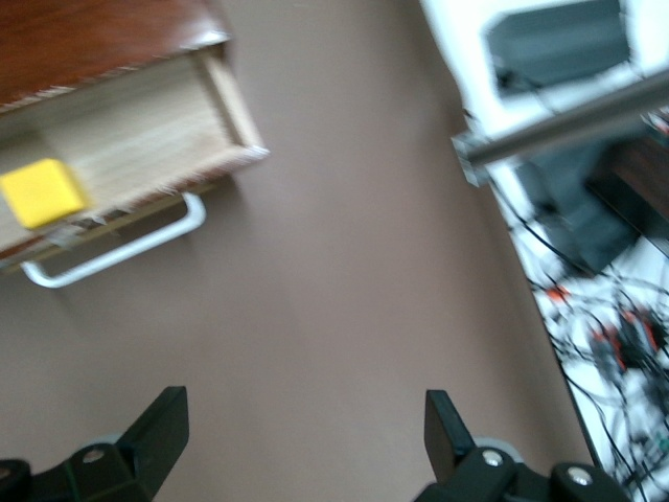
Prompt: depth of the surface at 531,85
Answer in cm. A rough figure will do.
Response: 56 centimeters

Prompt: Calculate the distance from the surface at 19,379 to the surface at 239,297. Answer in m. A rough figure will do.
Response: 0.28 meters

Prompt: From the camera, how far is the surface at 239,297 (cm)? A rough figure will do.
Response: 57 centimeters

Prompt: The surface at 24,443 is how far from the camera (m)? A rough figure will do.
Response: 0.50 meters

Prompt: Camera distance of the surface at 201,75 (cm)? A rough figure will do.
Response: 42 centimeters

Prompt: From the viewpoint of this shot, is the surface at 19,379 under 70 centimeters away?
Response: Yes

